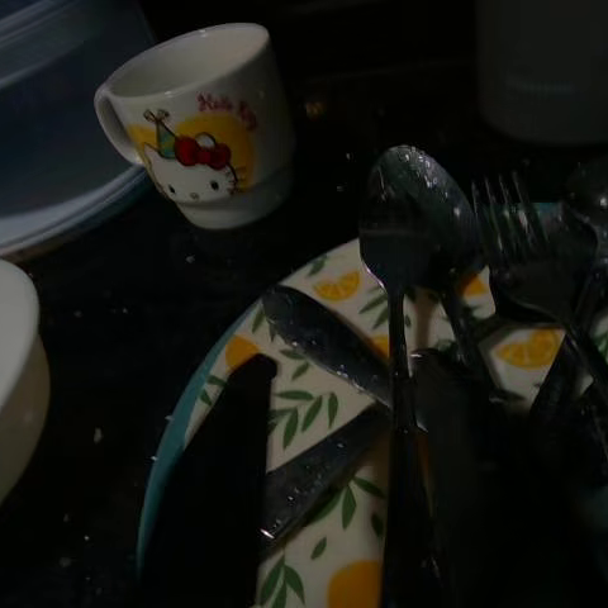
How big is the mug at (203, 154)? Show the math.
Actual size ≈ 10.8 cm
Endpoints: (172, 38), (224, 230)
Size in the image = √((224 - 172)² + (230 - 38)²) = 199 px
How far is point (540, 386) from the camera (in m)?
0.154
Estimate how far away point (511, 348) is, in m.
0.166
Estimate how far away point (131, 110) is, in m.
0.241
